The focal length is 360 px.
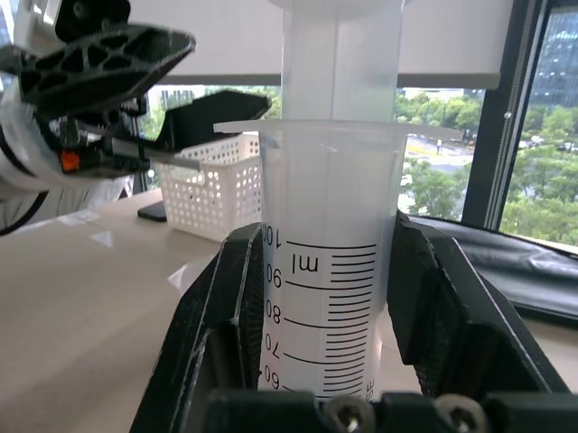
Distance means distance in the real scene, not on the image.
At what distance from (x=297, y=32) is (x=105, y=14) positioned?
0.168m

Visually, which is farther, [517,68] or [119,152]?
[517,68]

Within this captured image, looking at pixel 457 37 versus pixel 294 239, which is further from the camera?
pixel 457 37

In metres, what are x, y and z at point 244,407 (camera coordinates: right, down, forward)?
(-0.006, 0.030, 0.055)

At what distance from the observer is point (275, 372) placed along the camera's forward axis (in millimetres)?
100

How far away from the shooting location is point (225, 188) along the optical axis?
1.551ft

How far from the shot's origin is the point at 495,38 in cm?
64.1

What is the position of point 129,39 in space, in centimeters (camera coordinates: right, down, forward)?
(-5.3, -6.1, 12.1)

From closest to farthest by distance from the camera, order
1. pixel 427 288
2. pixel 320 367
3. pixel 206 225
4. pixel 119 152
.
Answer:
pixel 427 288
pixel 320 367
pixel 119 152
pixel 206 225

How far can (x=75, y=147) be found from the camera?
0.175 metres

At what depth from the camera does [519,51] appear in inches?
24.15

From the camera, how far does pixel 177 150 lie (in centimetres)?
20.8

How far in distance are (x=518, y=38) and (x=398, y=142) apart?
728mm

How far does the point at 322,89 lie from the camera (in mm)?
84

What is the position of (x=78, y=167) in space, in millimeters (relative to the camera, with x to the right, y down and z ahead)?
(-104, -26, 178)

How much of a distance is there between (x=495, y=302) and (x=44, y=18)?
0.753 feet

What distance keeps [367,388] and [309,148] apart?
0.071 metres

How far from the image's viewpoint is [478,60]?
2.163 feet

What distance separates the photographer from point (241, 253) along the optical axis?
0.270 feet

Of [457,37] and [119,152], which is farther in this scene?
[457,37]

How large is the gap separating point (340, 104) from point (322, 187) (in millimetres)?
20

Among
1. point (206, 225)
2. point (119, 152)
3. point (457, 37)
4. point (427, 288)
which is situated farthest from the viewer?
point (457, 37)
